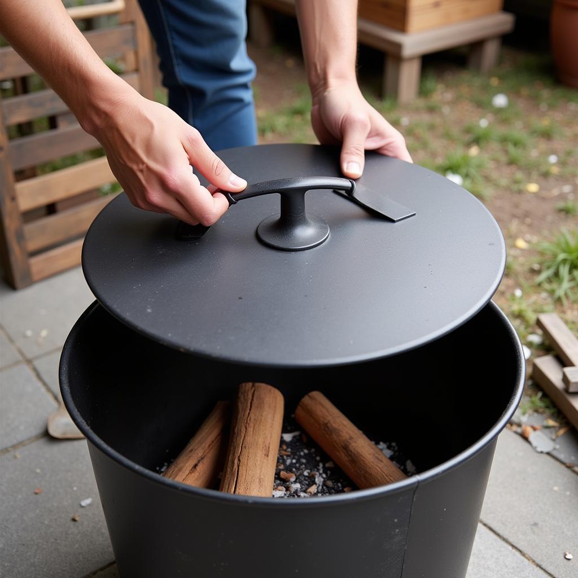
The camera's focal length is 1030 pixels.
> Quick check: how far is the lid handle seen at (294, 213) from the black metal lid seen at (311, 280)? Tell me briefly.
Best guess: 73 mm.
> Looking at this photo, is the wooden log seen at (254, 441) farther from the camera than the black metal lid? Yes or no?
Yes
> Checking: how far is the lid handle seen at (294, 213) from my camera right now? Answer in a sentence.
The depth is 906 mm.
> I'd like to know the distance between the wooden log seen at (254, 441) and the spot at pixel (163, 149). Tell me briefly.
About 312 mm apart.
